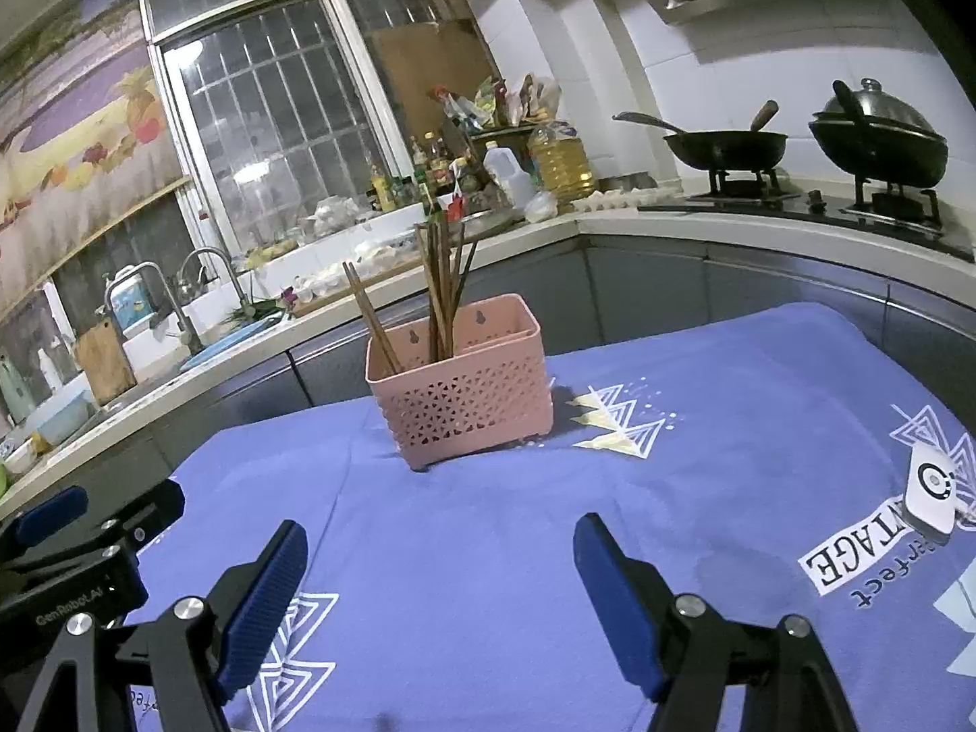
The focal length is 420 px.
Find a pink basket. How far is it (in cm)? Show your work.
Location: (482, 398)
Opposite edges: (379, 404), (543, 358)
Apparent span = √((543 − 379)² + (404 − 358)²) = 170 px
True span ≈ 15.4 cm
Depth = focal length × true span / apparent span = 420 × 15.4 / 170 = 38.0 cm
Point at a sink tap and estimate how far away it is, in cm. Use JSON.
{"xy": [190, 337], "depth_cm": 105.1}
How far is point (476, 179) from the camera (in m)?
1.14
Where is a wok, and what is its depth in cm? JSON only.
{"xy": [719, 148], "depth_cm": 55.0}
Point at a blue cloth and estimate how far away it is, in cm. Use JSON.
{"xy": [441, 682], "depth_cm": 21.8}
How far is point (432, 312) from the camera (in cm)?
41.1
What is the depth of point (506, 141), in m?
1.11
